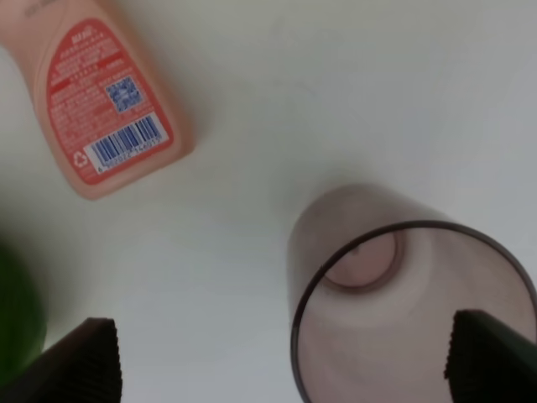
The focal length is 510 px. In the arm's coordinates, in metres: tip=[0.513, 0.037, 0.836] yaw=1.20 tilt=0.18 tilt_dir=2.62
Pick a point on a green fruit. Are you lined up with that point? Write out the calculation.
Green fruit: at (23, 322)
Spot straight below the gripper: (272, 220)
Error right in the picture ~ -0.097 m
Error up in the picture ~ -0.029 m
Picture right, in the arm's axes = (cos(yaw), sin(yaw)) = (cos(1.20), sin(1.20)) = (0.362, 0.932)
Picture up, in the arm's axes = (-sin(yaw), cos(yaw)) = (-0.932, 0.362)
Move = error right * picture right + error up * picture up = -0.097 * (0.362, 0.932) + (-0.029) * (-0.932, 0.362) = (-0.008, -0.101) m
Goal = tip + move = (0.513, 0.037) + (-0.008, -0.101) = (0.505, -0.064) m
Length of the move = sqrt((-0.008)**2 + (-0.101)**2) = 0.101 m
Lined up (within 0.02 m)? 0.101 >= 0.02, so no
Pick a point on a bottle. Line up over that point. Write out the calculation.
Bottle: at (114, 125)
Spot straight below the gripper: (272, 220)
Error right in the picture ~ -0.059 m
Error up in the picture ~ 0.045 m
Picture right, in the arm's axes = (cos(yaw), sin(yaw)) = (cos(1.20), sin(1.20)) = (0.362, 0.932)
Picture up, in the arm's axes = (-sin(yaw), cos(yaw)) = (-0.932, 0.362)
Move = error right * picture right + error up * picture up = -0.059 * (0.362, 0.932) + 0.045 * (-0.932, 0.362) = (-0.063, -0.039) m
Goal = tip + move = (0.513, 0.037) + (-0.063, -0.039) = (0.450, -0.002) m
Length of the move = sqrt((-0.063)**2 + (-0.039)**2) = 0.074 m
Lined up before the move (within 0.02 m)? 0.074 >= 0.02, so no
